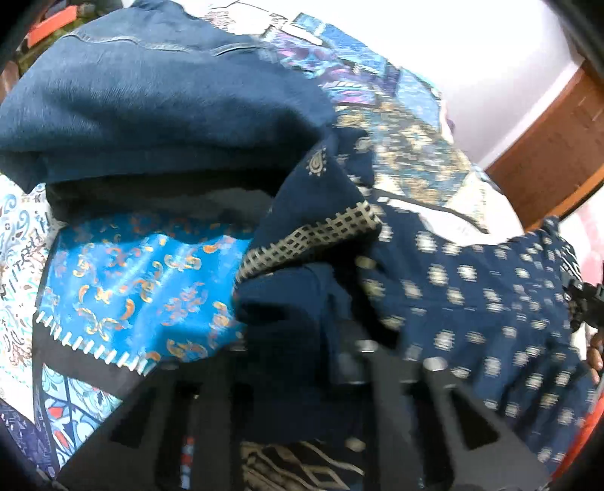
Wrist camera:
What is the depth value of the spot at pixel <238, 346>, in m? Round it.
0.08 m
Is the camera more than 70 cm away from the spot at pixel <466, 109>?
yep
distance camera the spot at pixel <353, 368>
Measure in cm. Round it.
7 cm
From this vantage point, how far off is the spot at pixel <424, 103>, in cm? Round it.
50 cm
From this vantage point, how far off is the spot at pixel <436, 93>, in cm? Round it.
52 cm
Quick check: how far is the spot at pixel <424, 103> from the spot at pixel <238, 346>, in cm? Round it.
71 cm
